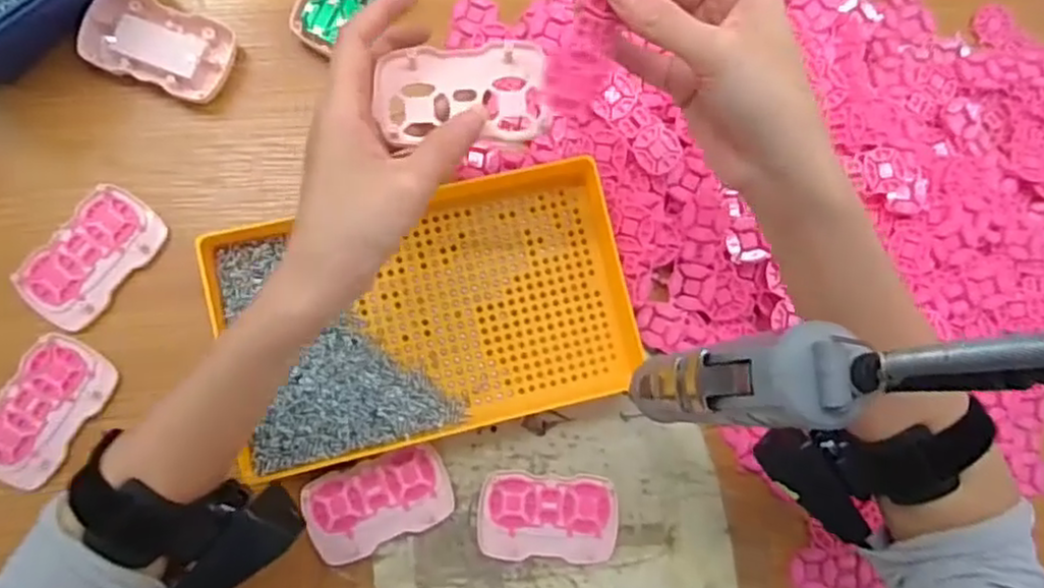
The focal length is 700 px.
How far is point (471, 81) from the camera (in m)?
0.34
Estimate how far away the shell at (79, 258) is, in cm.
43.2
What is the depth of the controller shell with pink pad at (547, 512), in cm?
44.2
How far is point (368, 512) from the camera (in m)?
0.43
